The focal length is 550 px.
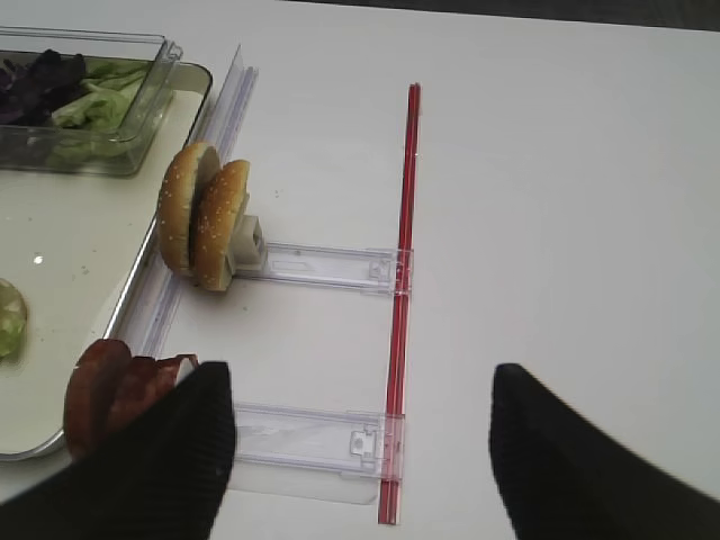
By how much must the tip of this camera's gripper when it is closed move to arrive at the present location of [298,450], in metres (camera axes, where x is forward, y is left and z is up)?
(0.209, 0.038, -0.085)

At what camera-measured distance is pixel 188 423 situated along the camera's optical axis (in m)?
0.092

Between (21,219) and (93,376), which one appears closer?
(93,376)

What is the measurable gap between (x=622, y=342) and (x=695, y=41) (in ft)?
1.340

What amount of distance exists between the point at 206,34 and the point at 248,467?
1.487ft

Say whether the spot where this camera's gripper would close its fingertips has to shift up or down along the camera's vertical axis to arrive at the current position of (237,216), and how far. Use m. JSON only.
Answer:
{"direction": "up", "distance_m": 0.056}

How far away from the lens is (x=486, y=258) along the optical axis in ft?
1.367

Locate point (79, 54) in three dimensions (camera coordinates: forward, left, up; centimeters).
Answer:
(50.5, 25.9, 18.1)

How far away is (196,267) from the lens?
35.1 centimetres

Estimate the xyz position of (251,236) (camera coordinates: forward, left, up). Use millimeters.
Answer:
(372, 76, 11)

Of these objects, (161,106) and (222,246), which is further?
(161,106)

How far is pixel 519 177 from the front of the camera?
1.538 feet

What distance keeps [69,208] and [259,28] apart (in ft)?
0.937

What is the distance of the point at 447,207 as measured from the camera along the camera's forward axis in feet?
1.466

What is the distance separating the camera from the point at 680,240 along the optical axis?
0.431 meters

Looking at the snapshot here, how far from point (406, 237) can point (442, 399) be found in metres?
0.131

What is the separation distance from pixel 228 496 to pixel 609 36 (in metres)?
0.581

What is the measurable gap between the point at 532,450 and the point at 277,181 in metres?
0.391

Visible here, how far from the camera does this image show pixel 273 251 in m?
0.416

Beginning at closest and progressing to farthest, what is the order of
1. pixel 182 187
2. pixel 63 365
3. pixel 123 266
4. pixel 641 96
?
pixel 182 187 → pixel 63 365 → pixel 123 266 → pixel 641 96

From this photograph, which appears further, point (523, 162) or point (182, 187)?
point (523, 162)

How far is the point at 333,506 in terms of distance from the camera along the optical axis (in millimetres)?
311

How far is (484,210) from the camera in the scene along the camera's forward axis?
445 millimetres

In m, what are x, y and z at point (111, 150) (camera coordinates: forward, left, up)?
(0.434, 0.197, 0.081)

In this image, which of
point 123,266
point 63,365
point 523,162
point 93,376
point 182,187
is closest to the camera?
point 93,376

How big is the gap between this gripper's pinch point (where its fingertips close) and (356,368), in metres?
0.245

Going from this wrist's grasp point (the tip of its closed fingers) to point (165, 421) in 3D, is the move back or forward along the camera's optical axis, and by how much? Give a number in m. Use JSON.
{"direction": "back", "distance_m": 0.029}
